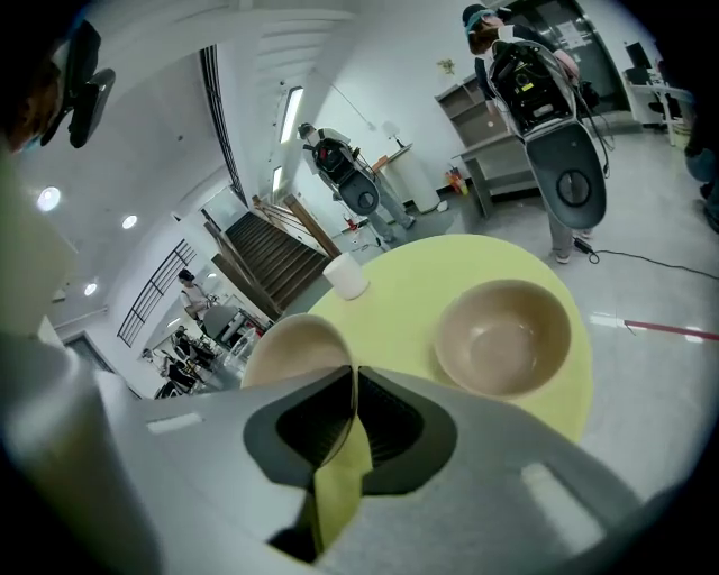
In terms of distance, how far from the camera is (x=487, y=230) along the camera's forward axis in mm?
1332

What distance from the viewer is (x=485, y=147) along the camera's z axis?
974mm

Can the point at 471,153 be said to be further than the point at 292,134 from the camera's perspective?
No

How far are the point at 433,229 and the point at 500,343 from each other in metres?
1.523

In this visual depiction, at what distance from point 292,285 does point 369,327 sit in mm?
2699

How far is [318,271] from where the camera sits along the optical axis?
2.805 meters

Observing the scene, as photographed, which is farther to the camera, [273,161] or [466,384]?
[273,161]

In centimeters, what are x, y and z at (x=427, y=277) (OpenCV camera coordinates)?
(13.4, -1.0, 30.4)

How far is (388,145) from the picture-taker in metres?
1.927

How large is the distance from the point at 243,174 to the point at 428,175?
363.2cm

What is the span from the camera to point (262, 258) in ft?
11.309

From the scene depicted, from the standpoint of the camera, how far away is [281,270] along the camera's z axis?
120.81 inches

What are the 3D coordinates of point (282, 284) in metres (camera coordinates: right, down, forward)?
(-1.285, 0.024, 2.839)

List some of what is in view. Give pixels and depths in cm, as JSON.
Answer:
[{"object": "small white cup", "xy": [345, 275], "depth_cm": 39.3}]

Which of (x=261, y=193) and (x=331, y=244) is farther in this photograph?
(x=261, y=193)

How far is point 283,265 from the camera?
3.116 m

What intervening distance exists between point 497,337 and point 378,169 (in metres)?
2.352

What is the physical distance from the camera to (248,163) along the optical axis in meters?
2.529
